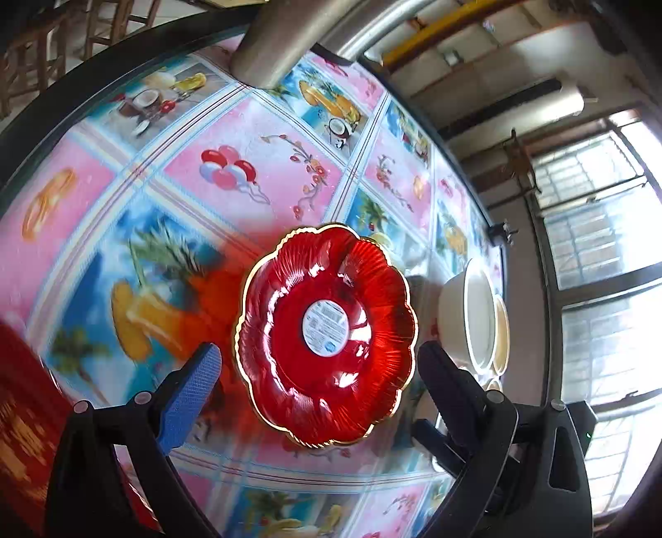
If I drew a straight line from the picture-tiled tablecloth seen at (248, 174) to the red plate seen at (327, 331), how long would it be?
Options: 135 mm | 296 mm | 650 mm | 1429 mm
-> 135 mm
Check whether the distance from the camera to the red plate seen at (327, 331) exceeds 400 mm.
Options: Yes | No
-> No
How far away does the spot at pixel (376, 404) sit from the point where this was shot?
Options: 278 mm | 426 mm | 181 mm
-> 181 mm
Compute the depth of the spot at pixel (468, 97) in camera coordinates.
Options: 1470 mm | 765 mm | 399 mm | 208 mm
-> 1470 mm
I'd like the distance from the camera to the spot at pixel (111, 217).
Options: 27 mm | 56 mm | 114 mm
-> 114 mm
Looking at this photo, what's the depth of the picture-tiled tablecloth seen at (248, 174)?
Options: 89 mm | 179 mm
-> 179 mm
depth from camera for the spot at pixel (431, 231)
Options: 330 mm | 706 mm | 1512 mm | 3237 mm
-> 330 mm
